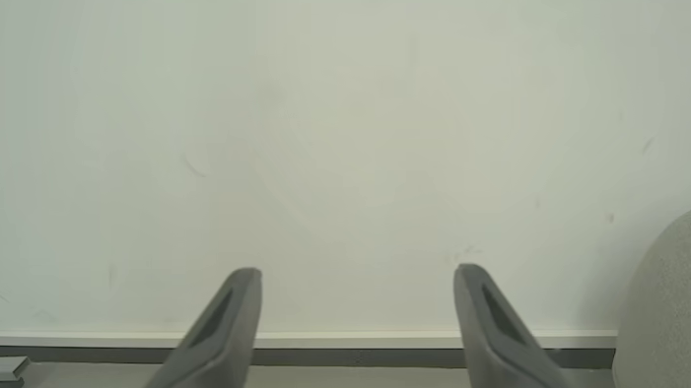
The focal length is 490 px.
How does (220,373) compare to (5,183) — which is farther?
(5,183)

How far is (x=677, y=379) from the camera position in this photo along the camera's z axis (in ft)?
1.18

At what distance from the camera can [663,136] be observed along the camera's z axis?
539mm

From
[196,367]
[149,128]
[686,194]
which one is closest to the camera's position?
[196,367]

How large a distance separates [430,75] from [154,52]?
0.34 m

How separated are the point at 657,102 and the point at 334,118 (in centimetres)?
36.9

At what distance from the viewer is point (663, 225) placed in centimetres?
57.5

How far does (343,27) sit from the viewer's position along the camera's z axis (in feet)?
1.89

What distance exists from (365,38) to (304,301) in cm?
38.7

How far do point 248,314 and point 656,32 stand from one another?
56.6 centimetres

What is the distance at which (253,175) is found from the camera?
671 mm

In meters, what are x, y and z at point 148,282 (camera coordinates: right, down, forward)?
(-0.318, 0.142, 0.782)

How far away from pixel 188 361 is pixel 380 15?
0.53m

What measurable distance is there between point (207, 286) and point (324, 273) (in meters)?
0.20

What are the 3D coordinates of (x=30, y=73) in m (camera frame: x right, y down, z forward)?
(-0.417, -0.158, 0.684)

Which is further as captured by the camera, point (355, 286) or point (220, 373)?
point (355, 286)

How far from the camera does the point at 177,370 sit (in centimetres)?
8.3

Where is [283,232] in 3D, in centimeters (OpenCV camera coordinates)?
(-8.9, 5.6, 69.7)

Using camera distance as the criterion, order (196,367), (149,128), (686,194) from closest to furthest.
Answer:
1. (196,367)
2. (686,194)
3. (149,128)

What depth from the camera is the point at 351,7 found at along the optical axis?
566mm

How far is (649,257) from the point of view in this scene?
480 mm

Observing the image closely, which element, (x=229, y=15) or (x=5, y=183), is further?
(x=5, y=183)

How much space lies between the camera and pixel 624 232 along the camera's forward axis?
590mm
